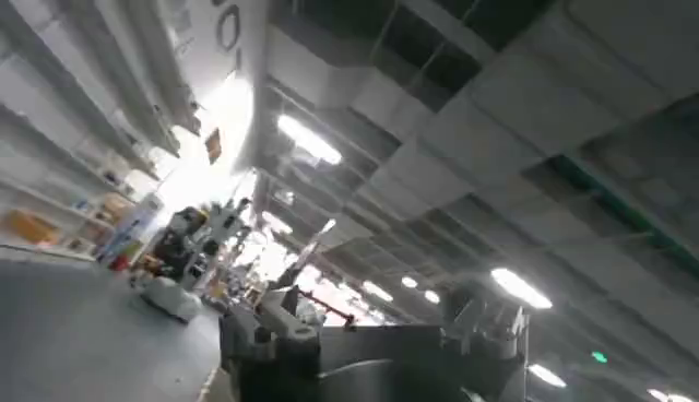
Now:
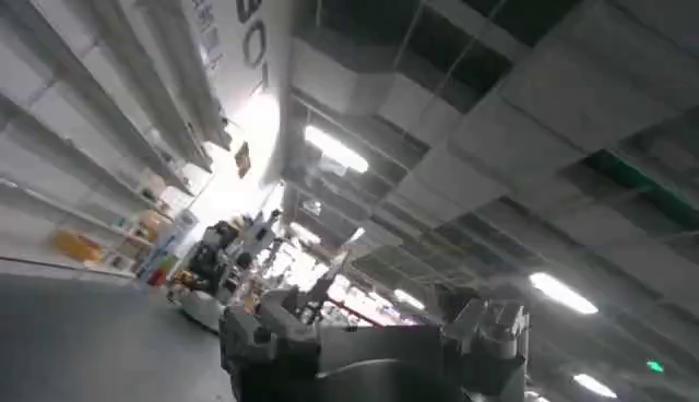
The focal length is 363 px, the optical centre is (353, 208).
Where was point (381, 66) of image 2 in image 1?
[357, 59]
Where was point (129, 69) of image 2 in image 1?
[92, 47]
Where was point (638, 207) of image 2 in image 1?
[591, 209]
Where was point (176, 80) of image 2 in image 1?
[143, 61]
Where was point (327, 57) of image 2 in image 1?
[302, 47]
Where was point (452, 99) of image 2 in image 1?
[424, 97]
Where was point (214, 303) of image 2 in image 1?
[179, 289]
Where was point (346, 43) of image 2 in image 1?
[323, 34]
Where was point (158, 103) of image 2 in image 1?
[124, 84]
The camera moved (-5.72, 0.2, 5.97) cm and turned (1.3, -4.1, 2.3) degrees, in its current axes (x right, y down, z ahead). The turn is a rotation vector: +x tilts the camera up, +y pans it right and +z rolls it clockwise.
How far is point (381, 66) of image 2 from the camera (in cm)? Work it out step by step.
Match in image 1: (357, 59)
Lens distortion: small
Without the rotation = (357, 59) rotated by (-1.3, 4.1, -2.3) degrees = (377, 68)
Shift in x = 377 − 381 = -4 px, too small to triangulate
Estimated depth ≈ 479.2 cm
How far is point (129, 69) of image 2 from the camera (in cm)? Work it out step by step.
Match in image 1: (92, 47)
Lens distortion: small
Without the rotation = (92, 47) rotated by (-1.3, 4.1, -2.3) degrees = (126, 73)
Shift in y = 73 − 69 = 4 px, too small to triangulate
Estimated depth ≈ 229.9 cm
